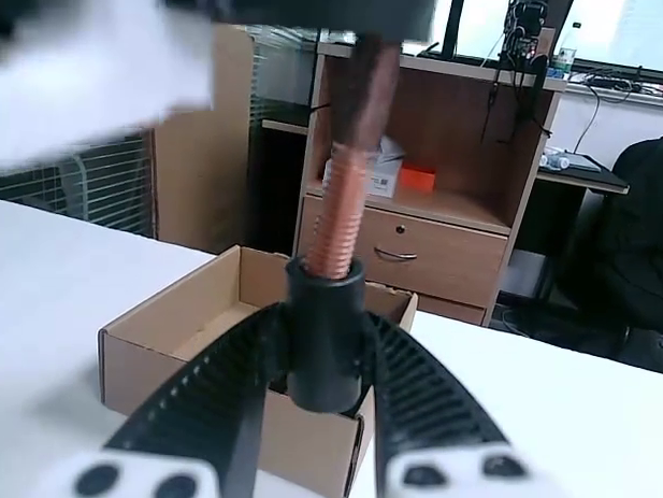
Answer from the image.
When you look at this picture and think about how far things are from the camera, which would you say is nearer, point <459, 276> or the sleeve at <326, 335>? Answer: The sleeve at <326, 335>.
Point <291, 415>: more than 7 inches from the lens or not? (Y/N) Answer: Y.
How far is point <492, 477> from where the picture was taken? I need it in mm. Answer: 74 millimeters.
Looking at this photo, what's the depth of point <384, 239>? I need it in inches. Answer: 48.9 inches.
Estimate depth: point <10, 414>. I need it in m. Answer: 0.249 meters.
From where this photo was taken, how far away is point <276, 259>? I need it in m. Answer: 0.407 meters.
